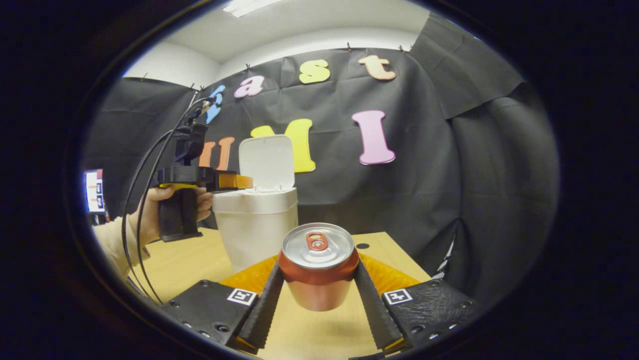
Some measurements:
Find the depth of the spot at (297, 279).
About 9.8 centimeters
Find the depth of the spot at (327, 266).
About 9.5 centimeters
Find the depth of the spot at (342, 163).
About 71.7 centimeters
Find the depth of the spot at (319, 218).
About 74.5 centimeters
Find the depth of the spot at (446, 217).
About 60.6 centimeters
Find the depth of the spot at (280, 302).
About 28.5 centimeters
